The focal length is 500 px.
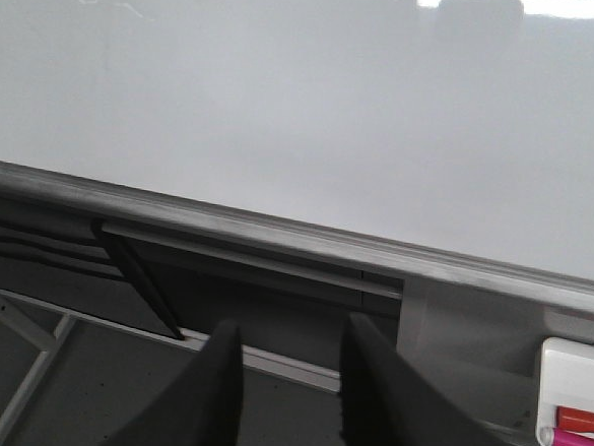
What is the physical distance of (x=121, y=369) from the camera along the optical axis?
45.10 inches

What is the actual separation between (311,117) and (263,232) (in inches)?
3.24

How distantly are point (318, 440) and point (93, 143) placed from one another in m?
0.821

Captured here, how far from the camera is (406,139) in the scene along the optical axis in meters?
0.274

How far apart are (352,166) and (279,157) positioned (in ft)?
0.150

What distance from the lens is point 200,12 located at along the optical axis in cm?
28.4

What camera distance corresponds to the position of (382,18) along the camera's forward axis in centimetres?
25.2

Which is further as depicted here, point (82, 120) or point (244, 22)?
point (82, 120)

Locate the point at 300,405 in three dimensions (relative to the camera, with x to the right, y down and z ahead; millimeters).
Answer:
(6, 376, 1029)

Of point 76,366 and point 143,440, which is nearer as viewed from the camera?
point 143,440

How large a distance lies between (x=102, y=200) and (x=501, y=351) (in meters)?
0.354

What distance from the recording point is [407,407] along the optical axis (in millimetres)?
77

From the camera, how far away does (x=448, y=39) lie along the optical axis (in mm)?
246

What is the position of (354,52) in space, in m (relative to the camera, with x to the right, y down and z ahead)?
(0.031, -0.090, 0.264)

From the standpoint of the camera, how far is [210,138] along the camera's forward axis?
31.5cm

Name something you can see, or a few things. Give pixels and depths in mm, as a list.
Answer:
- white holder (581, 387): 388 mm
- board (320, 109): 283 mm

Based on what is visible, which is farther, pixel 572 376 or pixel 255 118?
pixel 572 376

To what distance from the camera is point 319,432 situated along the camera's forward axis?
99.5 cm
